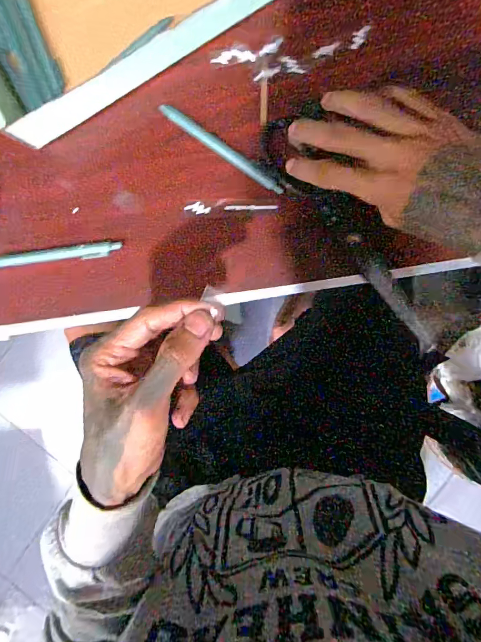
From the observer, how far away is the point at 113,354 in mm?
239

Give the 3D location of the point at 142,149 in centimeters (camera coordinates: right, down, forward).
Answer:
(-9.8, -17.1, 35.4)

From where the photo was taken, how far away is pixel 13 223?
37.5 cm

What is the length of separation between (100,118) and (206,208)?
141 mm

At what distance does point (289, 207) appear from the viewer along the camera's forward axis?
13.97 inches

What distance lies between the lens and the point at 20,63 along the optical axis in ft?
1.09

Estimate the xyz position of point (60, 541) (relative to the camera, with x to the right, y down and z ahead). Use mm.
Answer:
(-118, 142, 255)

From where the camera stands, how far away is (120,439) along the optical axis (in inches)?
8.72

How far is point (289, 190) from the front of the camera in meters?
0.35

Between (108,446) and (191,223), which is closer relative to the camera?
(108,446)

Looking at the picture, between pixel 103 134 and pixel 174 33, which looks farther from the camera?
pixel 103 134

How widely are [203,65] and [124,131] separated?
10.2 cm

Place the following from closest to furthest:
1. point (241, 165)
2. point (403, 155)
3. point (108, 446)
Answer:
point (108, 446) < point (403, 155) < point (241, 165)

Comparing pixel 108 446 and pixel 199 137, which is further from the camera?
pixel 199 137

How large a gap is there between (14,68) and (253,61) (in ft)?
0.75

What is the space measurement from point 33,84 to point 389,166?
34.8cm

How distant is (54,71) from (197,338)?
330mm

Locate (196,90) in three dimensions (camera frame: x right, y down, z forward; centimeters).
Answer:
(-4.4, -22.8, 34.9)

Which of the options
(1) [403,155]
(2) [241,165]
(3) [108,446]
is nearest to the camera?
(3) [108,446]

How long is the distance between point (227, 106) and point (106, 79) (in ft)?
0.38

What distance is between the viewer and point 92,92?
1.081 ft

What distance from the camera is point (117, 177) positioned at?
366 mm

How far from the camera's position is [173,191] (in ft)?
1.19
